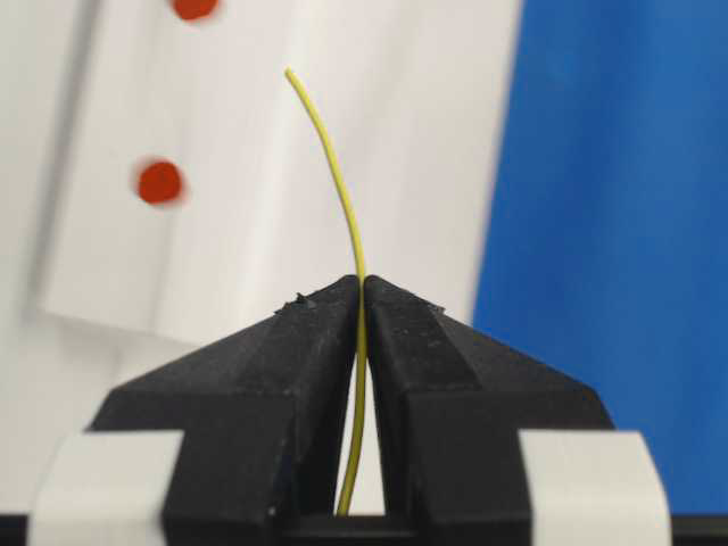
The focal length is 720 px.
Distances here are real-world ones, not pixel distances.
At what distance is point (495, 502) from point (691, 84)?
266 mm

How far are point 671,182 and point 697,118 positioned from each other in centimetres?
2.7

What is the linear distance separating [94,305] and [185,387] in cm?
16.8

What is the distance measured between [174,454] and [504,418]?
33 millimetres

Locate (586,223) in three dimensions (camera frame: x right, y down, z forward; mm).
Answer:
(91, -17, 279)

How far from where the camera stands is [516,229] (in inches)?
10.87

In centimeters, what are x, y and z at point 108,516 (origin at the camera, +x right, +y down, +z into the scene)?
(-2.1, 2.2, 6.3)

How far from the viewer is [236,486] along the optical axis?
2.55 inches

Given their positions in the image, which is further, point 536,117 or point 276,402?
point 536,117

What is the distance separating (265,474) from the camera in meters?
0.066

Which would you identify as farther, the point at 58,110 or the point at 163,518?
the point at 58,110

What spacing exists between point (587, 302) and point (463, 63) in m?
0.102

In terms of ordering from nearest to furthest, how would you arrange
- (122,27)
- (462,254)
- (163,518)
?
(163,518)
(122,27)
(462,254)

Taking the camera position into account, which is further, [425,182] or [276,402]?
[425,182]

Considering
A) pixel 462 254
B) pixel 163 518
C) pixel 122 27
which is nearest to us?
pixel 163 518

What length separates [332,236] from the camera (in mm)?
260

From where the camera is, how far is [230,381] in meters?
0.081

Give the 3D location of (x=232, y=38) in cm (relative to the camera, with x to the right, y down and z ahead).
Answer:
(-3.9, -7.6, 23.9)

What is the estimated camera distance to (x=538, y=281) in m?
0.276

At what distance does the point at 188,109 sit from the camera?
0.778 feet

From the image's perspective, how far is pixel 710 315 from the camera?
0.281 metres

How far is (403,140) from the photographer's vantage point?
26.4 cm

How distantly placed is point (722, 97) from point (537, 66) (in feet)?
0.247
